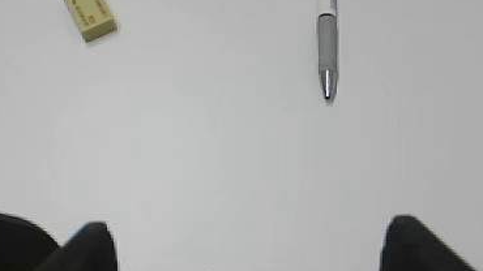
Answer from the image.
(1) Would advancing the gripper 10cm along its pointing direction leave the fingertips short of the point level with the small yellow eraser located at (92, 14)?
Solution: yes
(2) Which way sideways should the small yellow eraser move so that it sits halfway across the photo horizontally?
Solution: right
